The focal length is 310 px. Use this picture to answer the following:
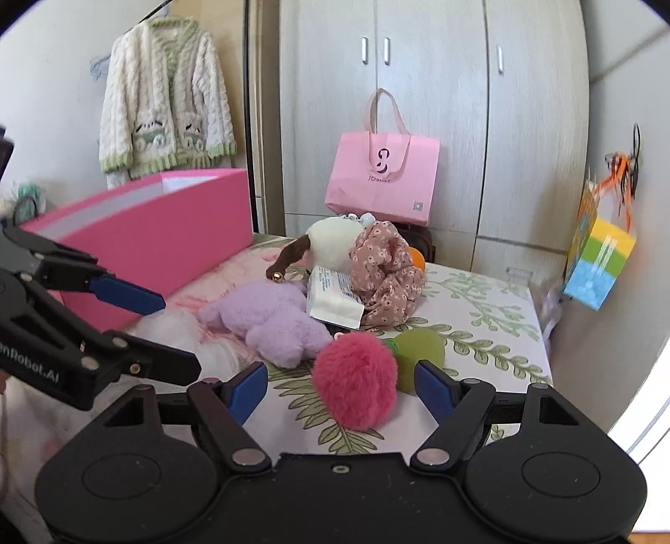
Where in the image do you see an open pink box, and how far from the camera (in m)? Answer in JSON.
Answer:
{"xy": [168, 234], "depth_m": 0.288}

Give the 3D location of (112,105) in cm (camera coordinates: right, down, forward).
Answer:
(-76.4, -64.3, 68.5)

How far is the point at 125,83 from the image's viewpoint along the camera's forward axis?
0.680 m

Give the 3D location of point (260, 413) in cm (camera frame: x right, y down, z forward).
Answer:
(-5.1, 7.5, 18.7)

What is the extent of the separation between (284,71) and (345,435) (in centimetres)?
114.3

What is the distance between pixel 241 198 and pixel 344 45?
31.70 inches

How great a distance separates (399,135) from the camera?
82.2 cm

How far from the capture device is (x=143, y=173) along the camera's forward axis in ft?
2.894

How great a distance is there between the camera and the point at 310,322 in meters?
0.228

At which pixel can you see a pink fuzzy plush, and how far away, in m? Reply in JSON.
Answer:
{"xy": [356, 385], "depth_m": 0.157}

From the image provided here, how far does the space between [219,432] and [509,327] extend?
0.281 m

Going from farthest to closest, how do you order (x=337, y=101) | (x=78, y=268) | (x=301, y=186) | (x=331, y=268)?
(x=301, y=186)
(x=337, y=101)
(x=331, y=268)
(x=78, y=268)

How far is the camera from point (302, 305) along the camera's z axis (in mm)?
248

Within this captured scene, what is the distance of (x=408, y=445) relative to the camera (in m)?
0.167

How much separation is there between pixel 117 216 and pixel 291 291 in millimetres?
177

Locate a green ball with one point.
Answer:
[419, 355]

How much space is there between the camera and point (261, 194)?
1.278 metres

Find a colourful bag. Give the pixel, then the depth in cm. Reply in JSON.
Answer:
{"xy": [599, 259], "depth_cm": 46.8}

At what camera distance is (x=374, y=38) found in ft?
2.415

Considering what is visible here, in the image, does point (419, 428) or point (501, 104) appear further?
point (501, 104)

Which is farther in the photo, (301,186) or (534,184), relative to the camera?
(301,186)

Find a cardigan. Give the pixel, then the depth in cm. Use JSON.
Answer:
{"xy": [163, 104], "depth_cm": 82.2}
